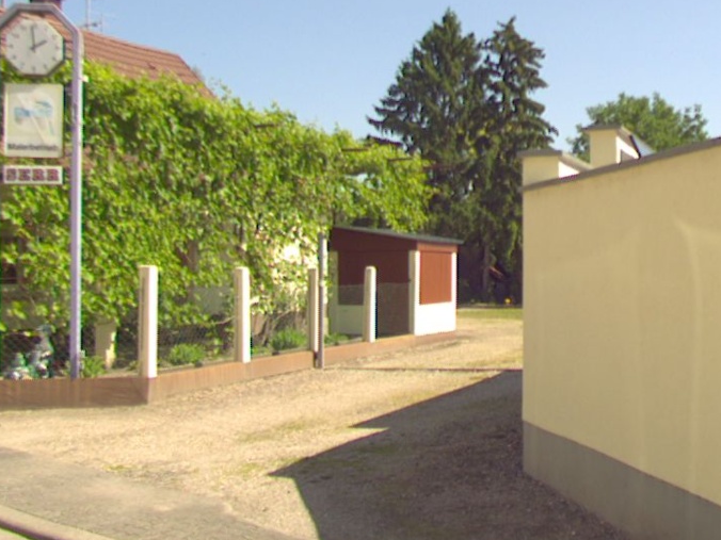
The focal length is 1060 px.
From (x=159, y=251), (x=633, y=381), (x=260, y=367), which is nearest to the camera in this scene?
(x=633, y=381)

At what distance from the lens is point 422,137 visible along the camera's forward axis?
61.2 metres

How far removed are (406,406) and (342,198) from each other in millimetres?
9551

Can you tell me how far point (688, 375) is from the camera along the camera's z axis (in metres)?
5.18

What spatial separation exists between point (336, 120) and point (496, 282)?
1807 inches

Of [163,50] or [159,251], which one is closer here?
[159,251]

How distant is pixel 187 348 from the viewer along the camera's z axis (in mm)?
15036

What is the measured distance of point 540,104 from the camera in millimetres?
61915

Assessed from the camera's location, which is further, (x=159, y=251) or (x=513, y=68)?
(x=513, y=68)

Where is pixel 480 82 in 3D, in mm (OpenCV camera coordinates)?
(7330, -10983, 63219)

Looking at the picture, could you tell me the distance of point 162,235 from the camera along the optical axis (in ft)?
51.3

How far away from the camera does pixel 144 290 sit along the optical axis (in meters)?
14.8

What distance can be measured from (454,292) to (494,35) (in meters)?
44.8

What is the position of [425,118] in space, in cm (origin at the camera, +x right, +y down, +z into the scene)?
(414, -920, 6603)

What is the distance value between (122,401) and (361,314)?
347 inches

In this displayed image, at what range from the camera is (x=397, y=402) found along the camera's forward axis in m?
12.0

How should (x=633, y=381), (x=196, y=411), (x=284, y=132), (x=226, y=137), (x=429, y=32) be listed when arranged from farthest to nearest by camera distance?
(x=429, y=32)
(x=284, y=132)
(x=226, y=137)
(x=196, y=411)
(x=633, y=381)

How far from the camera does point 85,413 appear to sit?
457 inches

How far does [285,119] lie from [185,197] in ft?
12.0

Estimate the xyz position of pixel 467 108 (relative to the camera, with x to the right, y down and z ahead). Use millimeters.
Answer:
(6500, -9350, 62704)

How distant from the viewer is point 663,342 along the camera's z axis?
5434 millimetres

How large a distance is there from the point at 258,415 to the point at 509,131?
2127 inches
